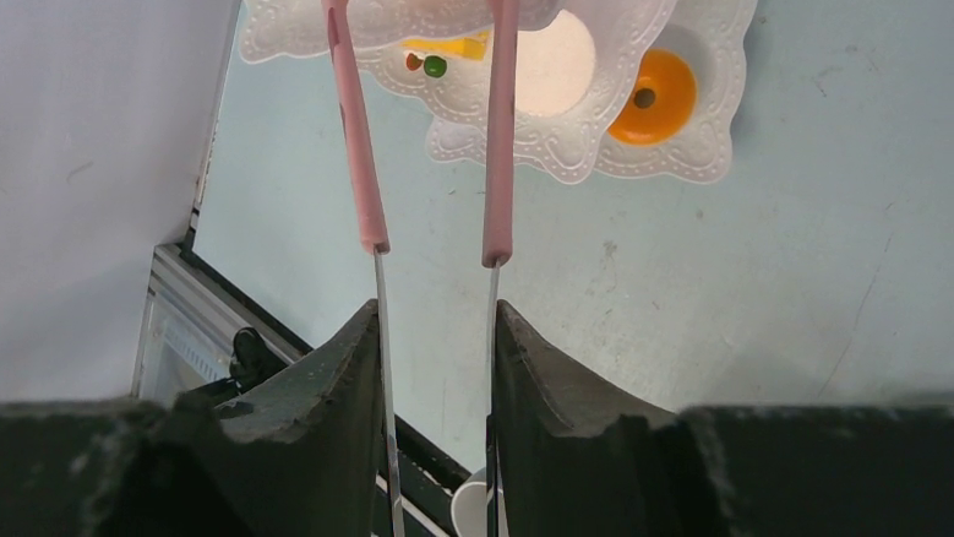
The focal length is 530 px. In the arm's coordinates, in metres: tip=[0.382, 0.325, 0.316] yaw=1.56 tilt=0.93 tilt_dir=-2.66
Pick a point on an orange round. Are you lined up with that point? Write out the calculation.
Orange round: pixel (653, 119)
Spot straight below the gripper: (654, 229)
Error right in the image: about 0.004 m
Error up in the image: about 0.079 m
Image right, in the arm's axes = (cos(yaw), sin(yaw)) = (cos(1.56), sin(1.56)) = (0.011, 1.000)
Image up, in the arm's axes = (-sin(yaw), cos(yaw)) = (-1.000, 0.011)
Move = error right * image right + error up * image up = 0.004 * (0.011, 1.000) + 0.079 * (-1.000, 0.011) = (-0.079, 0.005) m
Target = tip + move = (0.382, 0.325) + (-0.079, 0.005) = (0.303, 0.330) m
Distance to move = sqrt((-0.079)^2 + 0.005^2) = 0.079 m
Lined up (within 0.02 m)? 0.079 >= 0.02, so no
